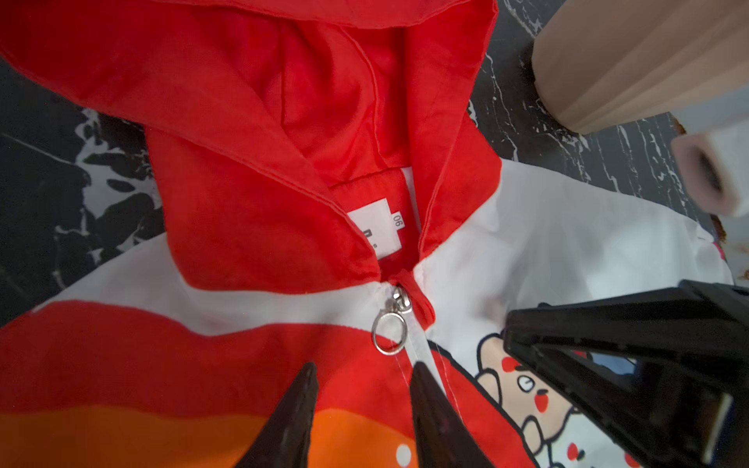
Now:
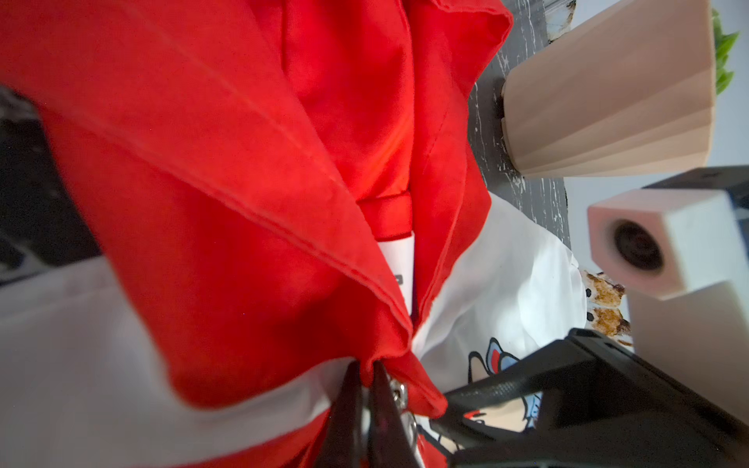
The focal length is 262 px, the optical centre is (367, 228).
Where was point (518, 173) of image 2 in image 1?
[569, 131]
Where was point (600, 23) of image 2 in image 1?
out of view
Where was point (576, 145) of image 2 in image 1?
[617, 82]
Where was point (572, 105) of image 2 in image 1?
[599, 42]
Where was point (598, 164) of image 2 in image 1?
[654, 93]
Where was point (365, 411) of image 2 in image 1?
moved
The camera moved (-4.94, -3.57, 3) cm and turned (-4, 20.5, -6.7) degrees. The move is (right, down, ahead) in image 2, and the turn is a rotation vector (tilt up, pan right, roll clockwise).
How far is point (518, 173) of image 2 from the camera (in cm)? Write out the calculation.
Match in image 1: (569, 131)
Lens distortion: small
Without the rotation = (569, 131) rotated by (4, -20.5, 6.7) degrees = (459, 145)
Disparity in x = 459 - 518 = -59 px
Pixels from centre = 459 - 367 = 92 px
Depth = (focal length × move right - pixels from centre × move ahead) / disparity = (262 × (-4.94) - 92 × 3) / (-59) = (-1294.28 - 276) / (-59) = -1570.28 / (-59) = 26.6 cm
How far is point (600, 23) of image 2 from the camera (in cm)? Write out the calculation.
Match in image 1: out of view, so can't triangulate
Depth by eye ≈ 19.2 cm
